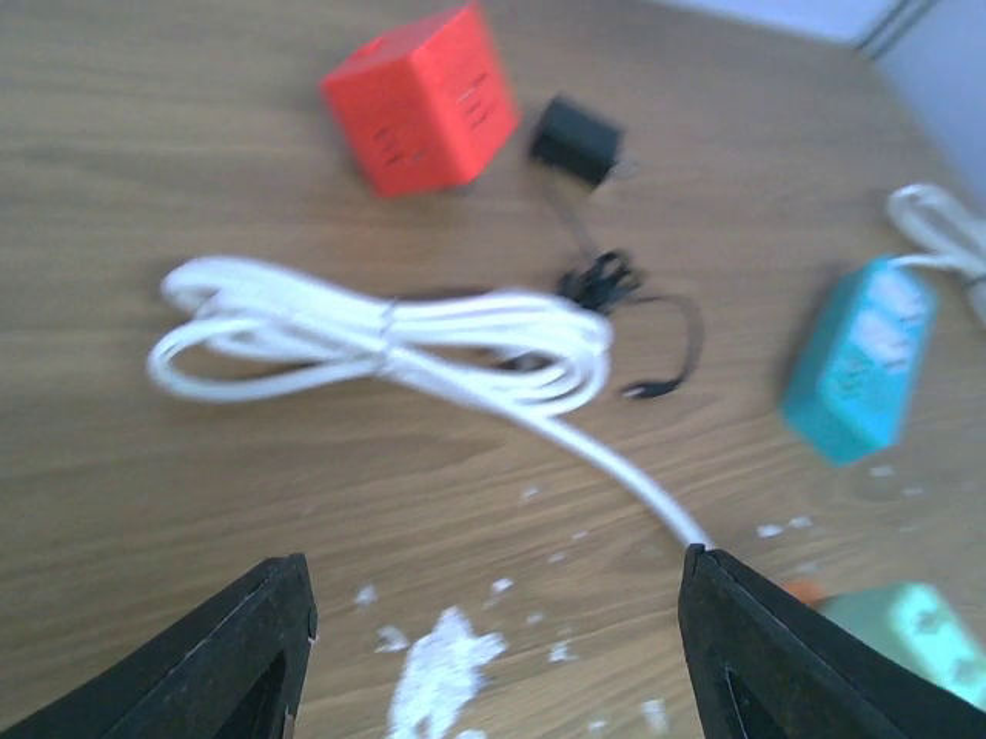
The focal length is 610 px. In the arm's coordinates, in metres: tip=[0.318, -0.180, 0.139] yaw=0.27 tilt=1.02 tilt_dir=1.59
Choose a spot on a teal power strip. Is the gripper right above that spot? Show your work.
Teal power strip: pixel (851, 388)
Spot straight below the gripper: (349, 663)
Offset right in the picture ~ 0.248 m
Offset up in the picture ~ 0.135 m
Picture right, in the arm's axes = (cos(yaw), sin(yaw)) = (cos(0.27), sin(0.27)) = (0.964, 0.267)
Picture up, in the arm's axes = (-sin(yaw), cos(yaw)) = (-0.267, 0.964)
Move = offset right * picture right + offset up * picture up = 0.248 * (0.964, 0.267) + 0.135 * (-0.267, 0.964) = (0.203, 0.196) m
Goal = tip + move = (0.318, -0.180) + (0.203, 0.196) = (0.521, 0.016) m
Distance to move = sqrt(0.203**2 + 0.196**2) = 0.282 m
Lined up (within 0.02 m)? 0.282 >= 0.02, so no
